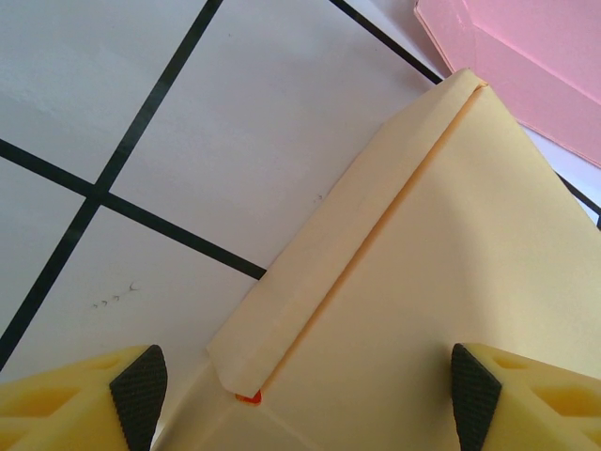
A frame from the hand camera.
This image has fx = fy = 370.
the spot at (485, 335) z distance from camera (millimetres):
98
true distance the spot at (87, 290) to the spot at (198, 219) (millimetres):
35
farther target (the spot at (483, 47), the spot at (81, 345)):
spot at (483, 47)
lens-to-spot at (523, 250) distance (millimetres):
103
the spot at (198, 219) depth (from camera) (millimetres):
111
